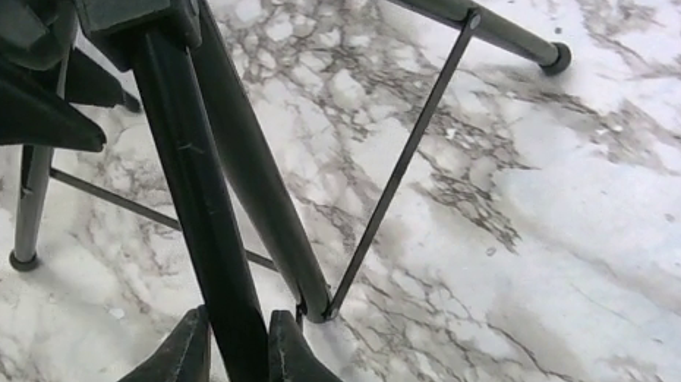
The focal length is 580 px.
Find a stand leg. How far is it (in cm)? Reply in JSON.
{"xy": [164, 73], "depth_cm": 12.1}
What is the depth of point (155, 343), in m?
0.355
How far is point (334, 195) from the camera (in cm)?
37.0
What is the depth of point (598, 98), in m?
0.351
